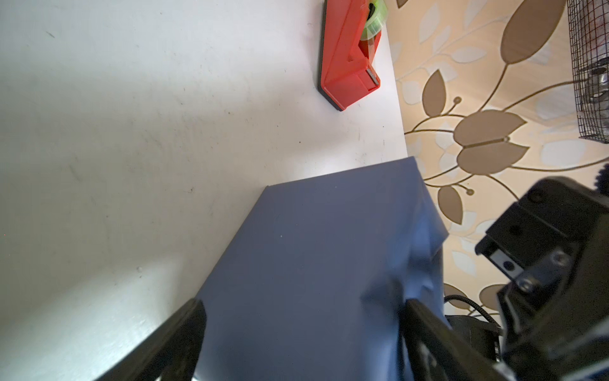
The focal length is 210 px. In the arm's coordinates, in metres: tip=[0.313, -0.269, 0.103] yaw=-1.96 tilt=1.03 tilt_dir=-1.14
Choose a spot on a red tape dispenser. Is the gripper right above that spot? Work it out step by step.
Red tape dispenser: pixel (349, 56)
Spot straight below the gripper: (301, 313)
Gap right in the image ≈ 0.133 m
Gap up in the image ≈ 0.239 m
Image right, in the arm's axes = (cos(yaw), sin(yaw)) = (cos(-1.96), sin(-1.96)) = (-0.379, -0.925)
Image up, in the arm's axes = (-sin(yaw), cos(yaw)) = (0.925, -0.379)
Move = gap right × image right + gap up × image up = 0.133 × (-0.379, -0.925) + 0.239 × (0.925, -0.379) = (0.171, -0.214) m
Goal = tip + move = (0.313, -0.269) + (0.171, -0.214) = (0.484, -0.483) m
Distance to move = √(0.171² + (-0.214)²) = 0.274 m
Lined up (within 0.02 m)? 0.274 ≥ 0.02, so no
